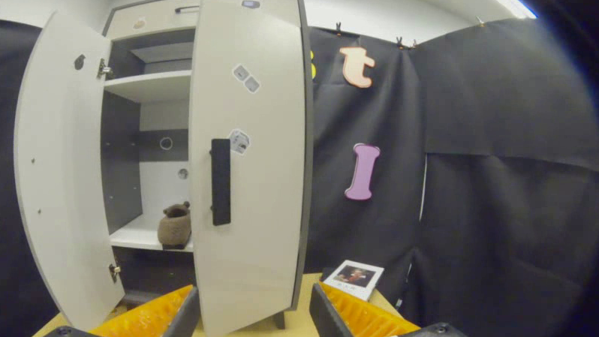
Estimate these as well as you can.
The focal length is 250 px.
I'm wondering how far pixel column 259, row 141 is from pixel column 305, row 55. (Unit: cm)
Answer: 28
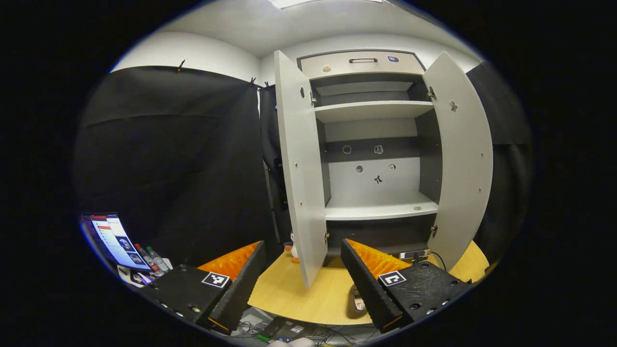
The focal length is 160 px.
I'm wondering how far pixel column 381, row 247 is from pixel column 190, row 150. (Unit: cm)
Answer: 113
